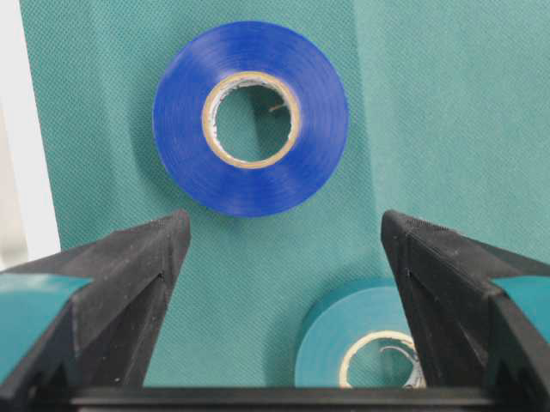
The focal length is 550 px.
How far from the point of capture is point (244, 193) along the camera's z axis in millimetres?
209

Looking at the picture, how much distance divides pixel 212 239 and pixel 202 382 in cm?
6.1

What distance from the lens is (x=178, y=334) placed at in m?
0.229

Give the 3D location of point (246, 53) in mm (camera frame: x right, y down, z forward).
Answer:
(-8, -56, 206)

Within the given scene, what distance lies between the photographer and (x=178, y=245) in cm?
15.9

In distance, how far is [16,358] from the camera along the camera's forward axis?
92 millimetres

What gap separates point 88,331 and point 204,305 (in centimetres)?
12.6

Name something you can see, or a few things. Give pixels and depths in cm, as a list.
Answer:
- blue roll (250, 118): 22.5 cm
- teal roll (345, 339): 21.5 cm

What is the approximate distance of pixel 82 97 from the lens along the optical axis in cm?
22.3

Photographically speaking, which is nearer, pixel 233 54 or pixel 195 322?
pixel 233 54

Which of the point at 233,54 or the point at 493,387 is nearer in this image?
the point at 493,387

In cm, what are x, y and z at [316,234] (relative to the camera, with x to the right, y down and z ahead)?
(2.1, 1.3, 22.8)

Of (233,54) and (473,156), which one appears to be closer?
(233,54)

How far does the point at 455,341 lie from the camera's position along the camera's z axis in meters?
0.126

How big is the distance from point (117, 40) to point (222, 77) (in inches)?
1.97

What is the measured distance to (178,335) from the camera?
9.02 inches

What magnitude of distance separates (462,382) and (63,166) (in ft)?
0.567

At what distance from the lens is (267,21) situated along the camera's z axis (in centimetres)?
22.3
